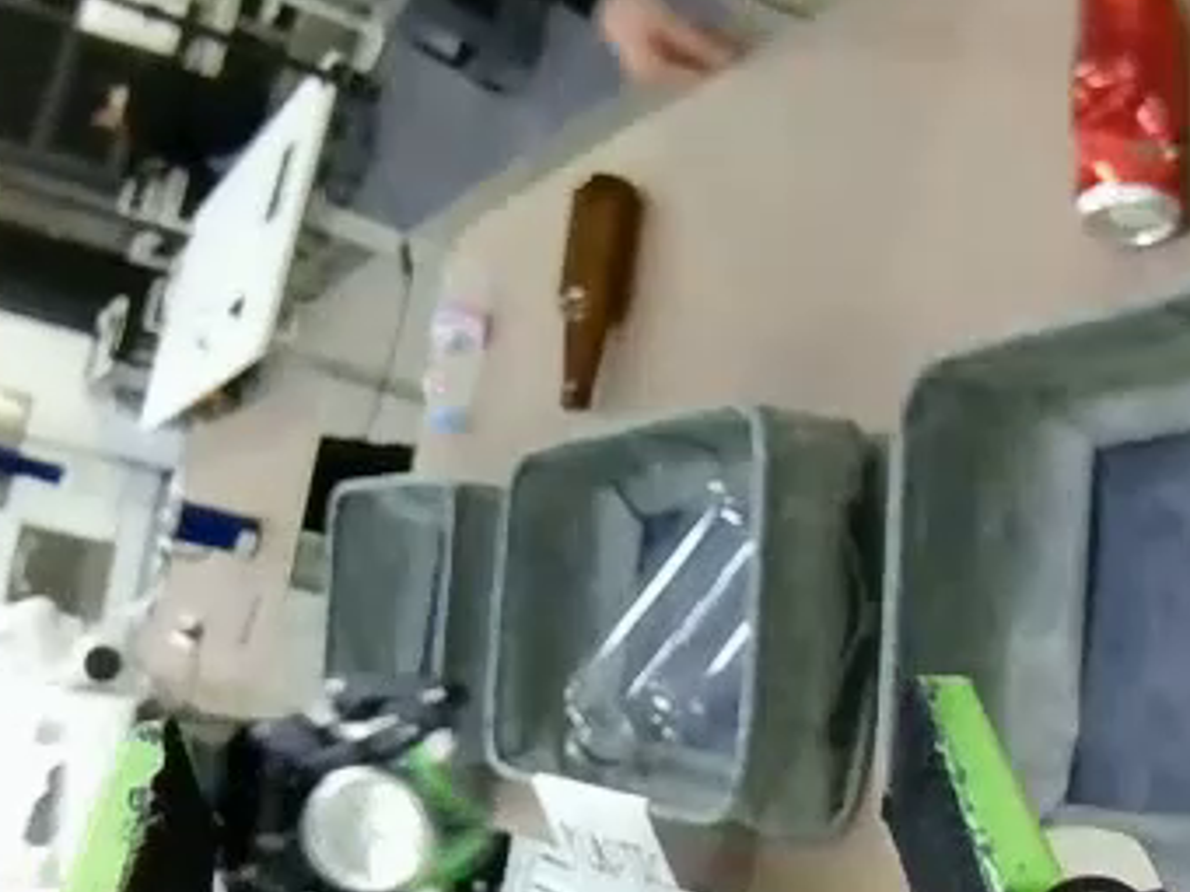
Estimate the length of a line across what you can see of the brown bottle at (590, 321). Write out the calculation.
Physical size ≈ 18.6 cm
Edge pixels: (580, 405), (610, 177)
Size in pixels = √((610 − 580)² + (405 − 177)²) = 230 px
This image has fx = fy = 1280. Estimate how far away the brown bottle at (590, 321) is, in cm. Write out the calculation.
Depth = focal length × physical size ÷ size in pixels = 1280 × 18.6 ÷ 230 = 103.5 cm
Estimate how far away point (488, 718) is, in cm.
84.5
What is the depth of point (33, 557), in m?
5.400
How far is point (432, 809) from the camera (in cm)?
51.8
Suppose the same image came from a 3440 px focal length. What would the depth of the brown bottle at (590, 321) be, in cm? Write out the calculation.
Depth = focal length × physical size ÷ size in pixels = 3440 × 18.6 ÷ 230 = 278.2 cm
